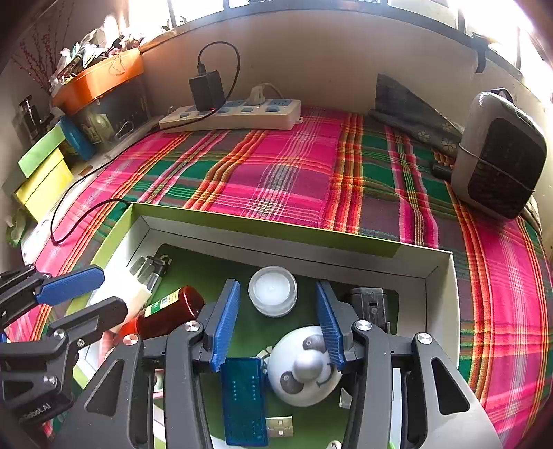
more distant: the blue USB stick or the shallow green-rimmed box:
the shallow green-rimmed box
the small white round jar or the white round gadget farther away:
the small white round jar
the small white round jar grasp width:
1.1 inches
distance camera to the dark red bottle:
3.7 inches
